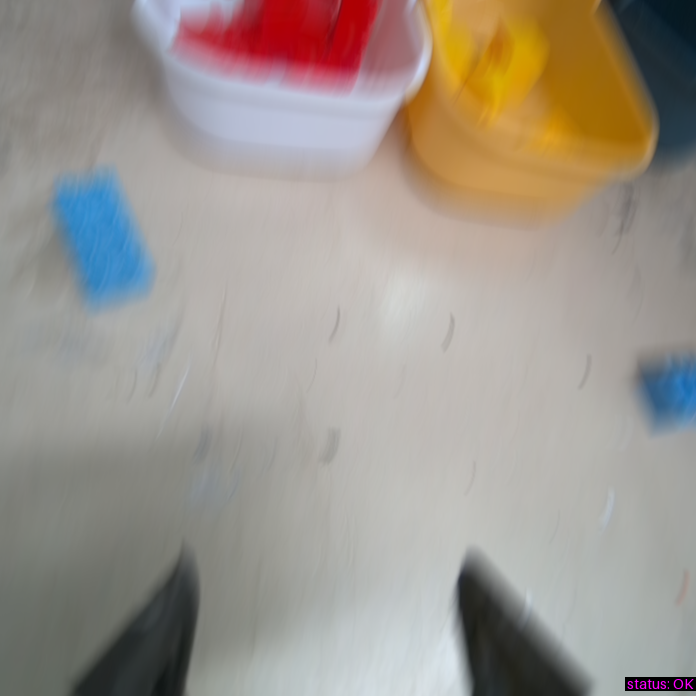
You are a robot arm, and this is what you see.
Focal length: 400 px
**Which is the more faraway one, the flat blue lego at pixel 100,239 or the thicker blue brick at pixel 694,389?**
the thicker blue brick

